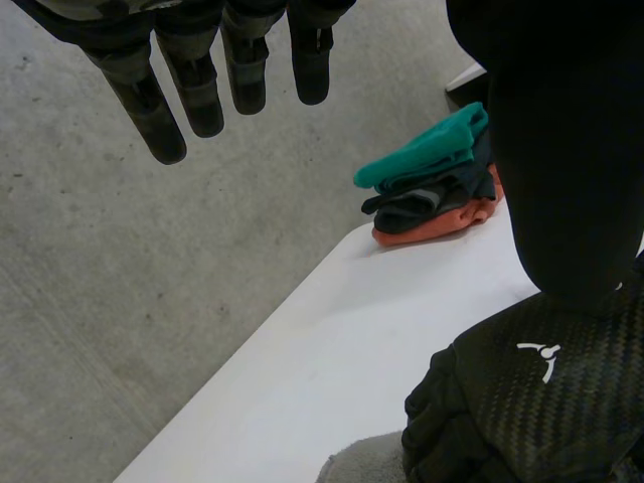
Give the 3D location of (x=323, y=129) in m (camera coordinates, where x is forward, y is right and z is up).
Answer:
(1.052, 0.001, 0.308)

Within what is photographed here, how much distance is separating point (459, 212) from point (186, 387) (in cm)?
52.9

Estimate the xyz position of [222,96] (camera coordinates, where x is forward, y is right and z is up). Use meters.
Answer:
(0.833, -0.212, 0.315)

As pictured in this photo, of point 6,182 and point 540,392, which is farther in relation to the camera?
point 6,182

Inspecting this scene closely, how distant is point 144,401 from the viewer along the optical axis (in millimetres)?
606

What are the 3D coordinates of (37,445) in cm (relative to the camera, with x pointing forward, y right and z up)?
(50.6, -36.8, -25.9)

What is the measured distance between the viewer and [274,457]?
410 millimetres

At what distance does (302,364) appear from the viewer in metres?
0.547

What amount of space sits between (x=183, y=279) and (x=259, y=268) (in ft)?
0.546

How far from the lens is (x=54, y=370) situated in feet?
1.754

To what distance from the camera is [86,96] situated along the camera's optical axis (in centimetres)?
63.7

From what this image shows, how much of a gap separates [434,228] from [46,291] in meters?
0.588

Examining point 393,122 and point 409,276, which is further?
point 393,122

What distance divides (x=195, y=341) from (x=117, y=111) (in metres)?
0.417

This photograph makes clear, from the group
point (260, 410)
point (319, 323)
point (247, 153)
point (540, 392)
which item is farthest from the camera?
point (247, 153)

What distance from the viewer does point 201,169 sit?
2.503 ft

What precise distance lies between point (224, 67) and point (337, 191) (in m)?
0.398

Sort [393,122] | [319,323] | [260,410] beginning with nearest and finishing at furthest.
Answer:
[260,410] < [319,323] < [393,122]

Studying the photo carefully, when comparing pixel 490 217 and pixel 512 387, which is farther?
pixel 490 217

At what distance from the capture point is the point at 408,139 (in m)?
1.369

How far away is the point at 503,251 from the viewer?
20.89 inches

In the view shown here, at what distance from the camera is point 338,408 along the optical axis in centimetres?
42.5

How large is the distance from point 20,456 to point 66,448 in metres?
0.049
